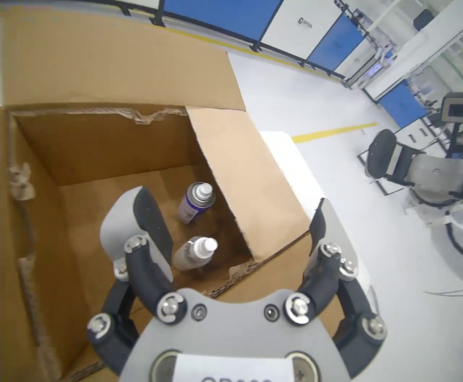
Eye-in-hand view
[request] gripper aperture needed for the spray can near 198,201 (millimeters)? Leave out the unit.
[reply] 41
[request] What is the distance between the camera and the open cardboard box near 90,144 (millimeters)? Leave out the unit.
[reply] 220
[request] Estimate depth: the spray can near 198,201. Give it in millimeters. Leave out the unit.
[reply] 258
